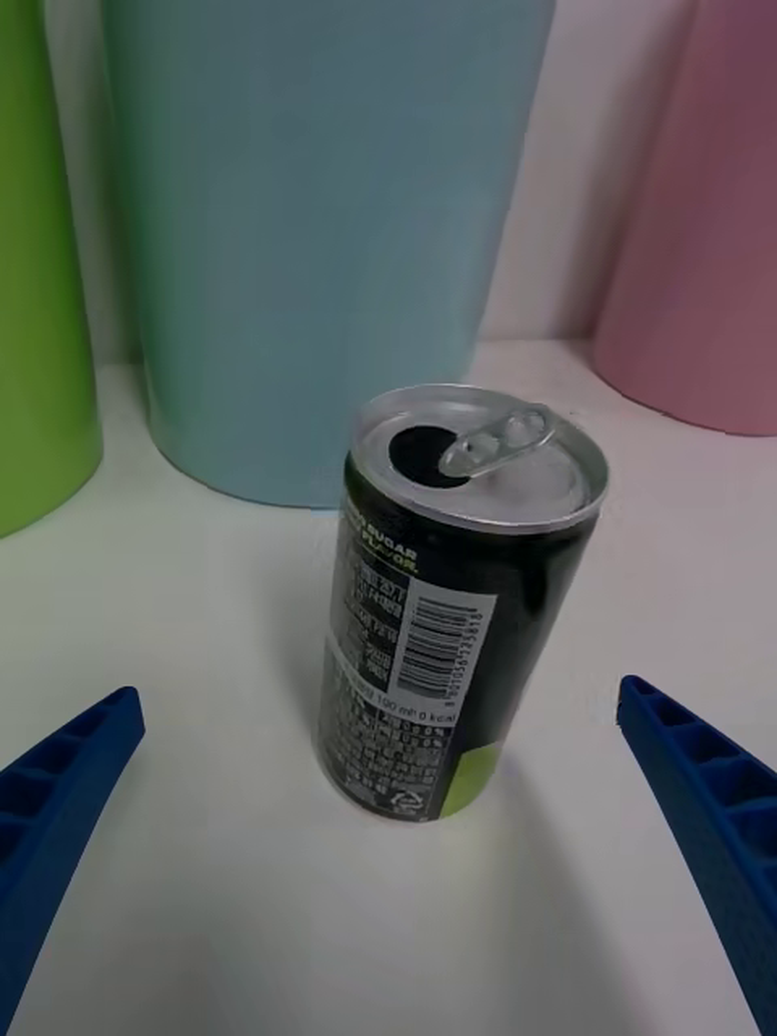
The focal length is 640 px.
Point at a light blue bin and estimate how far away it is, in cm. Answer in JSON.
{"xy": [306, 227], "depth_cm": 20.2}
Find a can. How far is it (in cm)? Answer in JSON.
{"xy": [452, 609], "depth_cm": 12.0}
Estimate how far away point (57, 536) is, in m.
0.241
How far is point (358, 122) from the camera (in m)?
0.184
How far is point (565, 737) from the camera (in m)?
0.195
